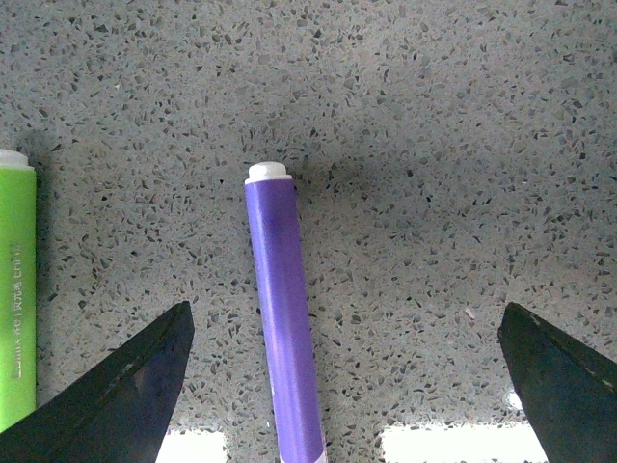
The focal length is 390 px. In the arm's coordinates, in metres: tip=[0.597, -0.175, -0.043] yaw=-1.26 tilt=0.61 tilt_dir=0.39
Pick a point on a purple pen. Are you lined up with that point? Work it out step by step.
Purple pen: pixel (268, 187)
Where the gripper would land if lowered straight down: (336, 305)
Error right in the picture ≈ -0.023 m
Error up in the picture ≈ 0.038 m
Picture right, in the arm's axes = (cos(yaw), sin(yaw)) = (cos(-1.26), sin(-1.26)) = (0.306, -0.952)
Picture up, in the arm's axes = (-sin(yaw), cos(yaw)) = (0.952, 0.306)
Move = error right × picture right + error up × picture up = -0.023 × (0.306, -0.952) + 0.038 × (0.952, 0.306) = (0.029, 0.034) m
Goal = tip + move = (0.597, -0.175) + (0.029, 0.034) = (0.626, -0.141) m
Length of the move = √(0.029² + 0.034²) = 0.045 m
Lined up (within 0.02 m)? 0.045 ≥ 0.02, so no
